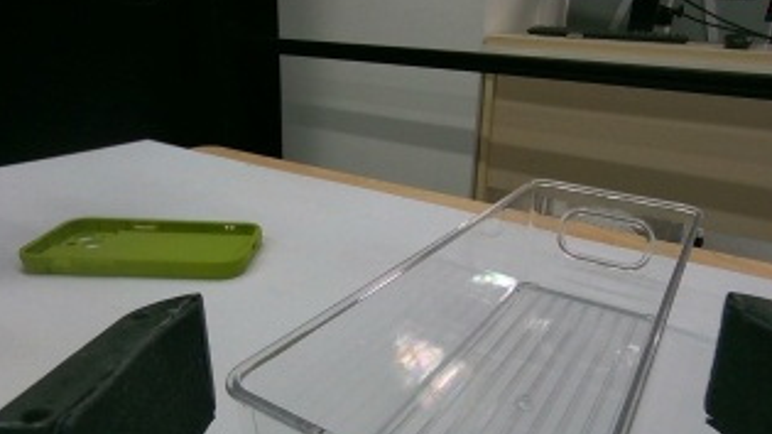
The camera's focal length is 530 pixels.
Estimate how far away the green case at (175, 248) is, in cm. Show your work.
True size ≈ 16.0 cm
Edge pixels: (28, 245), (256, 251)
Size in pixels = √((256 - 28)² + (251 - 245)²) = 228 px
Distance = focal length · true size / size in pixels = 530 · 16.0 / 228 = 37.2 cm
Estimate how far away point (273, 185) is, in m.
0.552
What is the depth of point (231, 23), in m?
1.526
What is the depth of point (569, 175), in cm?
149.3
